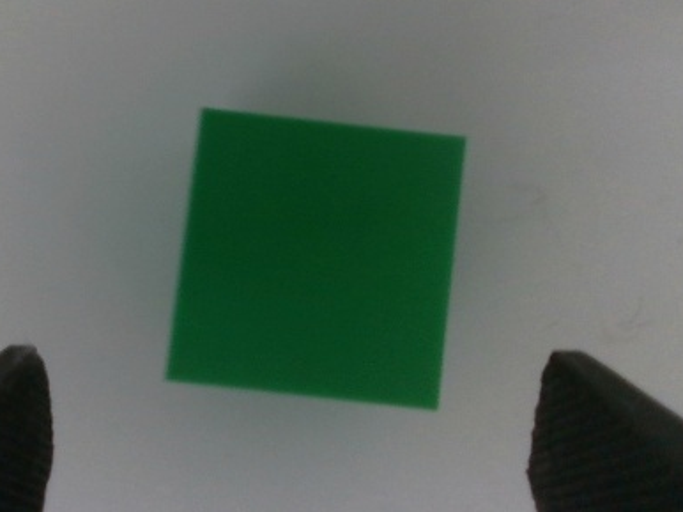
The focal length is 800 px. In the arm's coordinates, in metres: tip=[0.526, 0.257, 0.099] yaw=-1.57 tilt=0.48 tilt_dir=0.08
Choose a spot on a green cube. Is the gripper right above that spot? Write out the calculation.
Green cube: pixel (310, 309)
Spot straight below the gripper: (292, 385)
Gap right in the image ≈ 0.004 m
Gap up in the image ≈ 0.014 m
Image right, in the arm's axes = (cos(yaw), sin(yaw)) = (cos(-1.57), sin(-1.57)) = (0.001, -1.000)
Image up, in the arm's axes = (-sin(yaw), cos(yaw)) = (1.000, 0.001)
Move = gap right × image right + gap up × image up = 0.004 × (0.001, -1.000) + 0.014 × (1.000, 0.001) = (0.014, -0.004) m
Goal = tip + move = (0.526, 0.257) + (0.014, -0.004) = (0.540, 0.253) m
Length of the move = √(0.014² + (-0.004)²) = 0.015 m
Lined up (within 0.02 m)? 0.015 < 0.02, so yes
